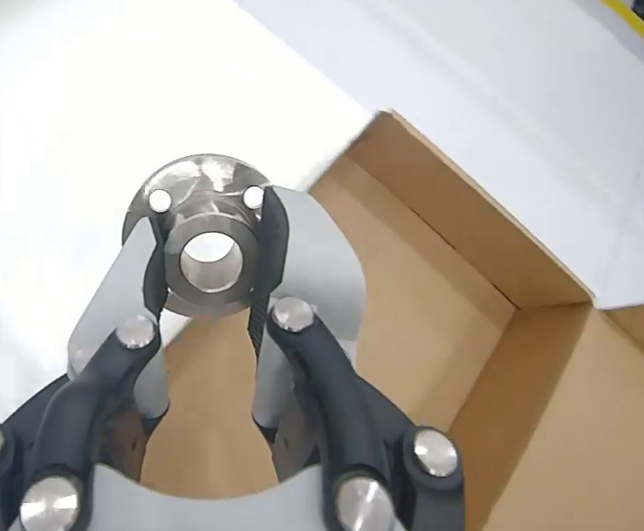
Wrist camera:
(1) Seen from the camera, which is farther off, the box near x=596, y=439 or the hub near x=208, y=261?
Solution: the box
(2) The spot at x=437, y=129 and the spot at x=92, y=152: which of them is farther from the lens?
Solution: the spot at x=437, y=129
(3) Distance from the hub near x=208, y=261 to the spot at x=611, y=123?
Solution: 152 cm
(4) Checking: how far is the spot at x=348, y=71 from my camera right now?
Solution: 104 cm
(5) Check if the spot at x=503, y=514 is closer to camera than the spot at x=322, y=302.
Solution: no
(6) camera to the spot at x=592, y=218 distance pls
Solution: 122 cm
